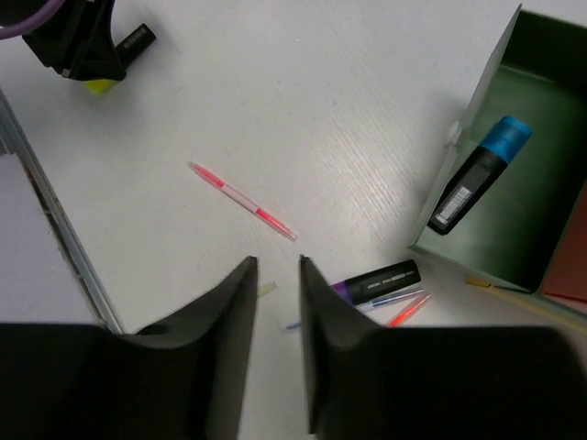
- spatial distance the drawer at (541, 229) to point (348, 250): 7 in
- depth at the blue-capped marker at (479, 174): 11 in
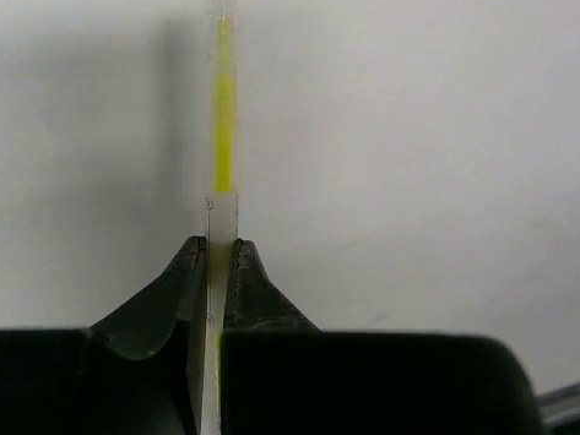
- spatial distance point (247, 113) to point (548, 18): 5 in
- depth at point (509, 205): 10 in
